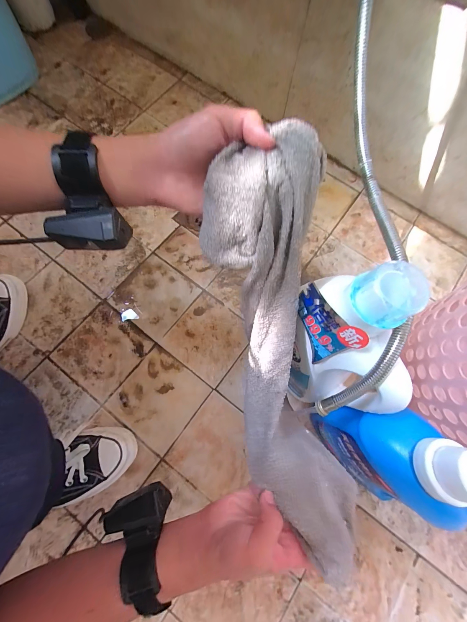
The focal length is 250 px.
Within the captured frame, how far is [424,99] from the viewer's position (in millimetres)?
463

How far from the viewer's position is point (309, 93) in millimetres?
569

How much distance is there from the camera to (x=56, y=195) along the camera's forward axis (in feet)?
0.748

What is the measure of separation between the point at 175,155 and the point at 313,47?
0.514 metres

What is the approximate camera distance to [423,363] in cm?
41.5

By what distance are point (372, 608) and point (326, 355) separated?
465mm

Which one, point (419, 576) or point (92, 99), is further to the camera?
point (92, 99)

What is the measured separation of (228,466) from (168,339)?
26.4cm

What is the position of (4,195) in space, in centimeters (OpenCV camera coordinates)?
(-20.4, -10.3, 22.2)

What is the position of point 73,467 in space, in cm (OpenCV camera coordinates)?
(-25.1, 24.6, 39.0)

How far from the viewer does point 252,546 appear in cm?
22.2

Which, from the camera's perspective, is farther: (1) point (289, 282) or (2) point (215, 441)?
(2) point (215, 441)

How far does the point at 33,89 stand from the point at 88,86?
133 millimetres

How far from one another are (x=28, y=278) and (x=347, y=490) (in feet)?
2.214

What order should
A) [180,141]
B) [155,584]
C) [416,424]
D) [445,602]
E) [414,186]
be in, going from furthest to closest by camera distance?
[414,186] → [445,602] → [416,424] → [155,584] → [180,141]

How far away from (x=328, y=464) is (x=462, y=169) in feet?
2.017

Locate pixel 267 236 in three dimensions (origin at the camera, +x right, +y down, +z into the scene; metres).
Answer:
(0.029, -0.064, 0.213)

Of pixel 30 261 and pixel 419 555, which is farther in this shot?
pixel 30 261

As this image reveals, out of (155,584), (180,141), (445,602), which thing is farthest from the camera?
(445,602)

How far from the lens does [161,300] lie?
53.5 centimetres

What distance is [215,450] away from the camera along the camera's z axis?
1.497ft

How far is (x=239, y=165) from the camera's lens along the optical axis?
0.662 ft

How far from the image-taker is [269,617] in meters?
0.390
